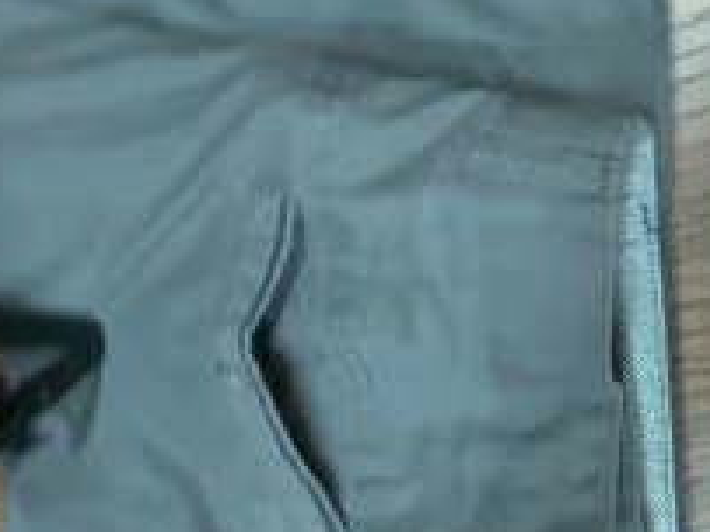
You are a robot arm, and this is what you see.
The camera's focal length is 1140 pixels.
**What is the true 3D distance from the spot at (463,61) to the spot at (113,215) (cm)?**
13.6 cm

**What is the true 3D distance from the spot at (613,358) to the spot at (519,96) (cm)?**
9.0 cm

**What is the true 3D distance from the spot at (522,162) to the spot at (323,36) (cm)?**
8.4 cm

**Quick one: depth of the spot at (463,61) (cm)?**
37.7 cm

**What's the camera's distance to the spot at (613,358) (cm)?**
36.3 cm

